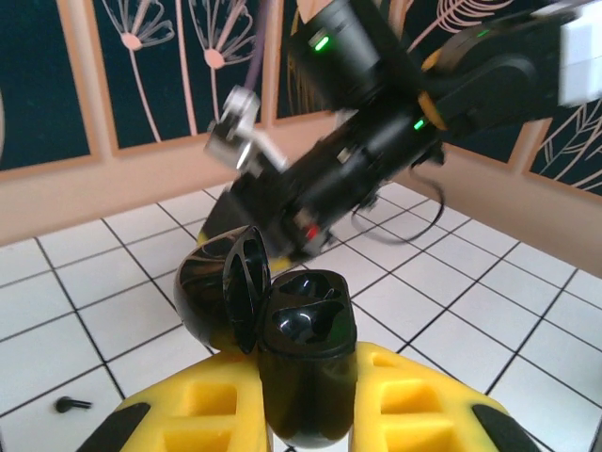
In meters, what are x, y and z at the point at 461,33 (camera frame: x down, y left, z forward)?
(-0.136, -0.113, 0.257)

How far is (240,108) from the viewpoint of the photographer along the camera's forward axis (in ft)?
0.941

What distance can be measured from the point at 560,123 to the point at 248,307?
787 mm

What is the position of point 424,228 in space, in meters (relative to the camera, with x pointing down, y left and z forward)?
(0.000, -0.242, 0.718)

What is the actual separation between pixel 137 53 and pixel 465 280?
629 millimetres

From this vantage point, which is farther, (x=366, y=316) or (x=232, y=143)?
(x=366, y=316)

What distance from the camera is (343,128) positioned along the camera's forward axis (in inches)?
10.78

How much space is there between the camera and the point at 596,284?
0.615m

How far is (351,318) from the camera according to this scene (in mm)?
78

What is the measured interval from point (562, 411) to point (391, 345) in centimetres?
19.5

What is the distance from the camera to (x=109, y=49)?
1.795 ft

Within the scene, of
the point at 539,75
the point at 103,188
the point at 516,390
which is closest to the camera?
the point at 539,75

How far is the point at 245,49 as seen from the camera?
0.705m

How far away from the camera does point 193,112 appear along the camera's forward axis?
0.687 metres

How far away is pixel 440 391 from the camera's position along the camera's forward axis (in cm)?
6.7

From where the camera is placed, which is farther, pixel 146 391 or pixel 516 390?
pixel 516 390

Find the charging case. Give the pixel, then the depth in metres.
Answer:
[306,353], 0.067 metres

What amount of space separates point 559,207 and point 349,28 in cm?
66.8
